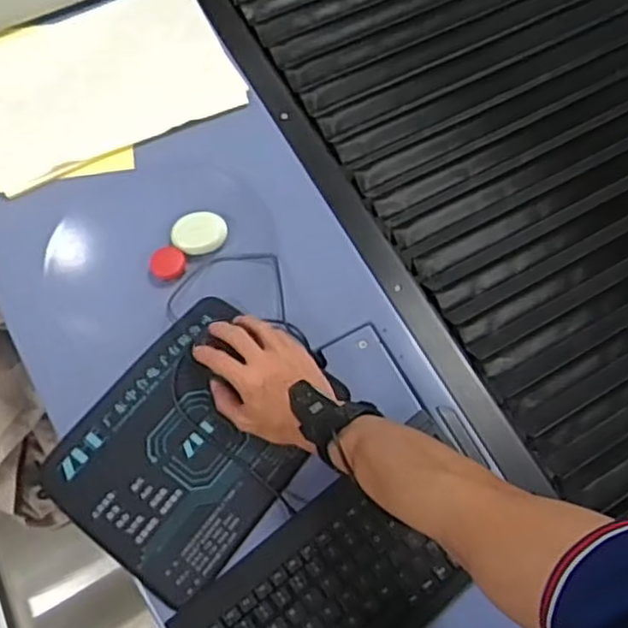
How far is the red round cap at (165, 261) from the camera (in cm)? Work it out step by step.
Edge pixels: (148, 263), (187, 263)
Physical size: about 4.4 cm
Size in pixels = 187 - 148 = 39 px
Focal length: about 670 px
Distance from the camera = focal length * physical size / size in pixels = 670 * 4.4 / 39 = 75.6 cm
